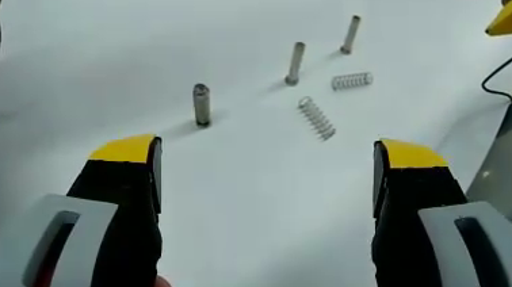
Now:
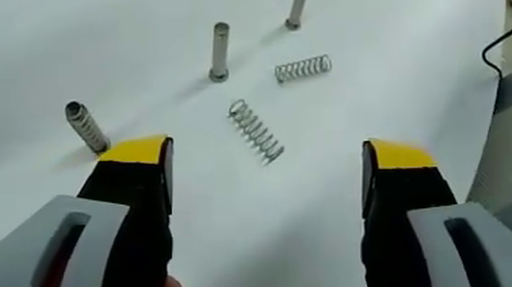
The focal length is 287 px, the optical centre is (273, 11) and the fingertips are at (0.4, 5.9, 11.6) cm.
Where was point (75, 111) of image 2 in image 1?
[201, 89]
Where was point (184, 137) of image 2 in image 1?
[265, 120]
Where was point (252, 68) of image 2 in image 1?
[315, 78]
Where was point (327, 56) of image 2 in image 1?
[370, 73]
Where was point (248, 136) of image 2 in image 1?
[311, 121]
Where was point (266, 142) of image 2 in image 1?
[323, 126]
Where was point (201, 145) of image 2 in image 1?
[275, 128]
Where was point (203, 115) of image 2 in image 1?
[279, 107]
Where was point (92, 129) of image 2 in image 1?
[205, 106]
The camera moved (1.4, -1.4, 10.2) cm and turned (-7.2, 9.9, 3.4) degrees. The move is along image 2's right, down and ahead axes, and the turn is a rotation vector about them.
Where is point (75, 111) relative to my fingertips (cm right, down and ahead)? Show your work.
Match in image 1: (201, 89)
Lens distortion: too large to triangulate
Depth by eye: about 13.2 cm
Right of the camera: about -11.7 cm
Down from the camera: about 5.9 cm
Offset = (right, down, depth) - fingertips = (-11.7, 5.9, 13.2) - (0.4, 5.9, 11.6) = (-12.1, 0.0, 1.6) cm
Is that point where the fingertips would close? no
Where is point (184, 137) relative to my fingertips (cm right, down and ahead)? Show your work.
Match in image 1: (265, 120)
Lens distortion: too large to triangulate
Depth by eye: about 19.3 cm
Right of the camera: about -6.6 cm
Down from the camera: about 9.4 cm
Offset = (right, down, depth) - fingertips = (-6.6, 9.4, 19.3) - (0.4, 5.9, 11.6) = (-7.0, 3.5, 7.7) cm
Is that point where the fingertips would close? no
